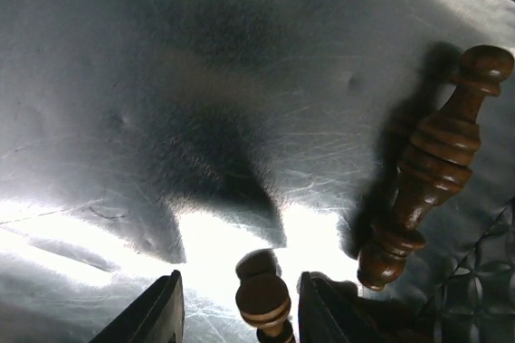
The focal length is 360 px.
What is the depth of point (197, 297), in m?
0.114
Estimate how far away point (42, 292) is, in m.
0.109
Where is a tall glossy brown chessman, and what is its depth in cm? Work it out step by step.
Pixel: (444, 140)
Edges: (381, 289), (489, 46)
Size in the image = √((489 - 381)² + (289 - 46)²) = 266 px
Actual size ≈ 6.9 cm
Distance = focal length · actual size / size in the image = 360 · 6.9 / 266 = 9.3 cm
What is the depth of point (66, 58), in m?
0.085
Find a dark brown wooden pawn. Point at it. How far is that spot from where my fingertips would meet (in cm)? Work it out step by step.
Where the fingertips would meet: at (242, 295), depth ≈ 9.6 cm
Dark brown wooden pawn: at (263, 301), depth ≈ 10.1 cm
Ahead = object depth - fingertip depth = 10.1 - 9.6 = 0.5 cm
Right of the fingertips ≈ 0.6 cm
Down from the fingertips ≈ 0.4 cm
Total distance = √(ahead² + right² + down²) = √(0.5² + 0.6² + 0.4²) = 0.9 cm
